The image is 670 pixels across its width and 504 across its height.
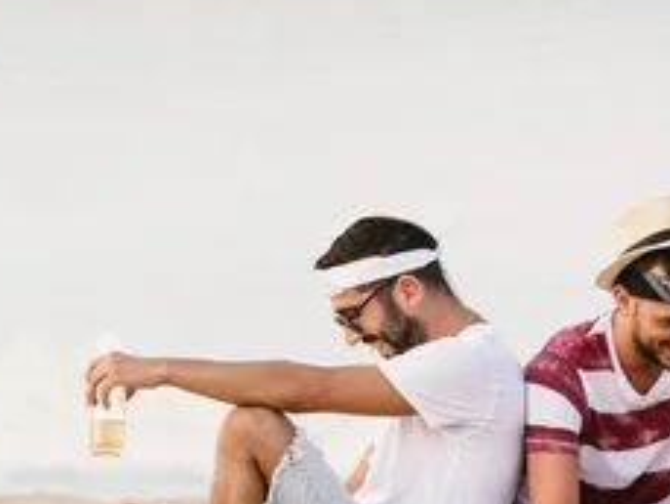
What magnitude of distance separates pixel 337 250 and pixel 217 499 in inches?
25.3

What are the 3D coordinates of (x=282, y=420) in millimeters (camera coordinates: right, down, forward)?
(-121, 387, 6045)

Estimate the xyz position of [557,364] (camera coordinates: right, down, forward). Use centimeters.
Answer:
(51, 26, 602)

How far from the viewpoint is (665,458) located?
241 inches

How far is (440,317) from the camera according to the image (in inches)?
243

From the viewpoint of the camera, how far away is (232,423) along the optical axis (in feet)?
19.9

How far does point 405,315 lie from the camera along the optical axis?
616cm

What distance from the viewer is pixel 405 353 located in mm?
6091

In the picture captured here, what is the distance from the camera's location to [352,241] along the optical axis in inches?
242

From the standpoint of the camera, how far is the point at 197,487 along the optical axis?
10.3m

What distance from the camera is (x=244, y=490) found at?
6.08 meters

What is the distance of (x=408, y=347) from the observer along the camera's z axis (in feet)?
20.3

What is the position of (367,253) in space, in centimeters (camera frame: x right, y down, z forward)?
(8, 0, 612)
